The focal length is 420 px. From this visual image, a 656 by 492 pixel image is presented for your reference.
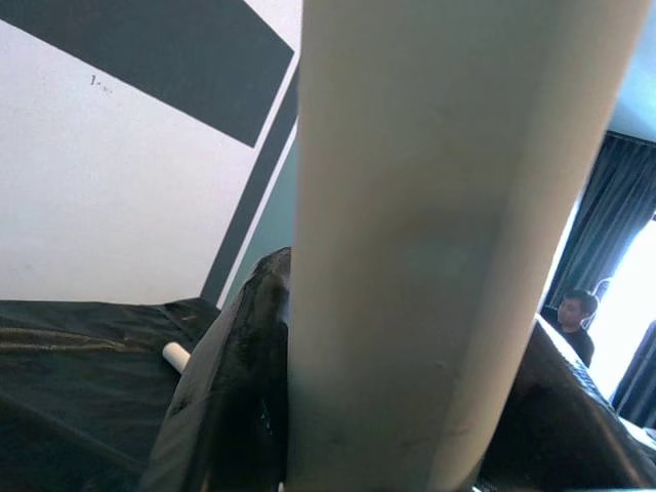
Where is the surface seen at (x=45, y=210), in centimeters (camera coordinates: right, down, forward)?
(-35.0, -4.2, 50.1)

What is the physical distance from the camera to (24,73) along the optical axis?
445 mm

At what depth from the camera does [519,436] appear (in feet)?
0.191

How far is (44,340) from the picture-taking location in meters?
0.505

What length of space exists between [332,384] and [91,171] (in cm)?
58.8

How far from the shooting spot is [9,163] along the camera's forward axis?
455mm

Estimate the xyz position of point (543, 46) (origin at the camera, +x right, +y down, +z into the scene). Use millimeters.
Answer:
(26, -25, 51)

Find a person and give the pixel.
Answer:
(574, 318)

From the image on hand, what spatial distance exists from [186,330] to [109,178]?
29.7 cm

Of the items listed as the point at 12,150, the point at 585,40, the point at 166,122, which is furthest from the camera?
the point at 166,122

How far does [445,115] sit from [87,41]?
57.7 cm

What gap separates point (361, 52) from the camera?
56 millimetres

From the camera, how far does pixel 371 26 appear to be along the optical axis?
55mm

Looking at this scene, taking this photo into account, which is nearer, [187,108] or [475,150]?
[475,150]

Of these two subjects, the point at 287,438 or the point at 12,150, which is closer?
the point at 287,438

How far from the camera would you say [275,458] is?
2.39 inches

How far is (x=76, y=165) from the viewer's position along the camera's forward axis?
51.9 centimetres
